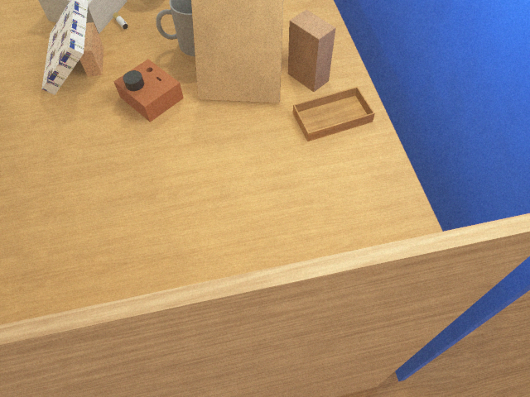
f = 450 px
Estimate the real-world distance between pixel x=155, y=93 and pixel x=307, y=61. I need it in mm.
299
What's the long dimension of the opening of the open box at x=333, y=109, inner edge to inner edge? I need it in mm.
131
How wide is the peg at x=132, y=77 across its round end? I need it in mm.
36
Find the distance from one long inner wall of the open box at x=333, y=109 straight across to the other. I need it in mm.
70
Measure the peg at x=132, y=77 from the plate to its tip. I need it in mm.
20
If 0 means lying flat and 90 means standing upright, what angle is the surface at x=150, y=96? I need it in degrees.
1
